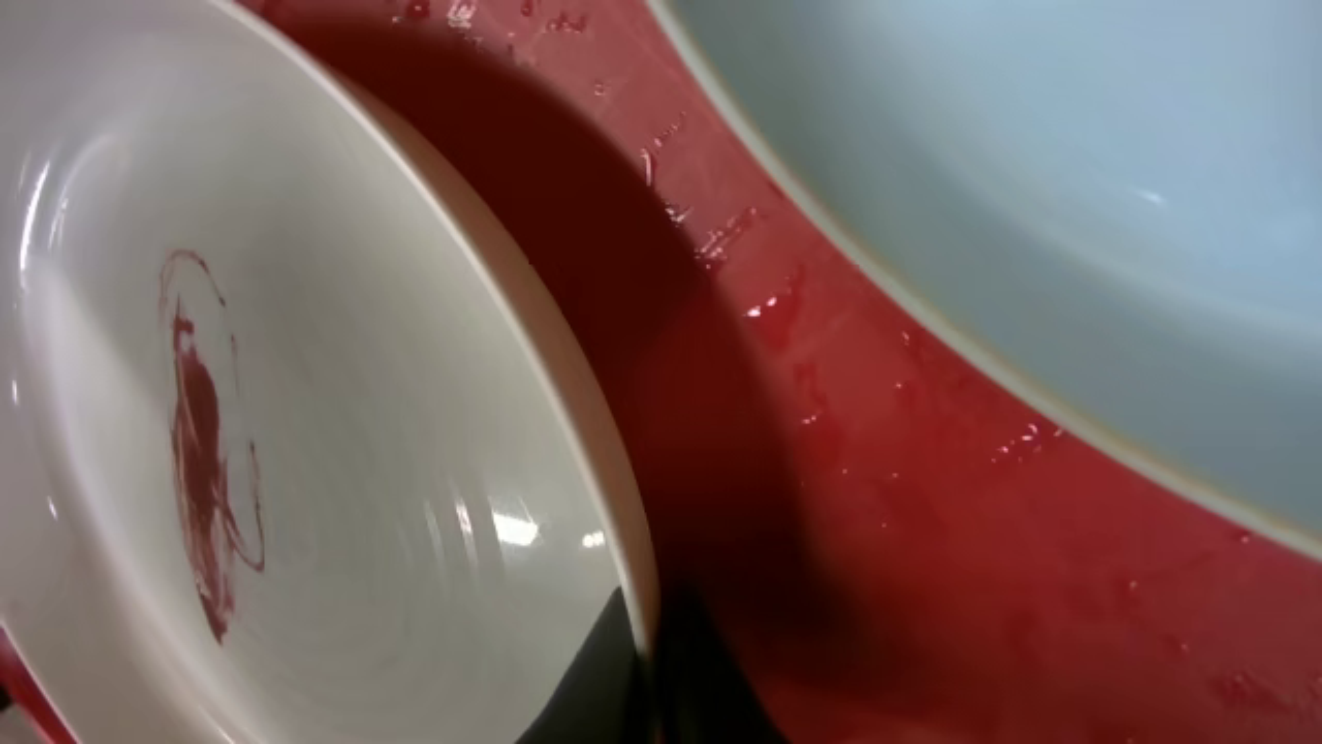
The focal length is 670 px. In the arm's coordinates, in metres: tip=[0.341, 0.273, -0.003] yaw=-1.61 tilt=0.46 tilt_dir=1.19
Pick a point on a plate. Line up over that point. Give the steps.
Plate: at (327, 550)
Where the gripper would land: (661, 605)
Gap right in the picture ≈ -0.072 m
Gap up in the picture ≈ -0.011 m (as if seen from straight overhead; perspective puts the point's pixel above the landing spot)
Picture right, in the arm's axes = (cos(yaw), sin(yaw)) = (cos(-1.61), sin(-1.61)) = (-0.039, -0.999)
Picture up, in the arm's axes = (-sin(yaw), cos(yaw)) = (0.999, -0.039)
Move = gap right × picture right + gap up × picture up = -0.072 × (-0.039, -0.999) + (-0.011) × (0.999, -0.039) = (-0.008, 0.072) m
Target = tip + move = (0.341, 0.273) + (-0.008, 0.072) = (0.333, 0.345) m
Length of the move = √((-0.008)² + 0.072²) = 0.072 m
Lined up before the move (within 0.02 m)? 0.072 ≥ 0.02, so no
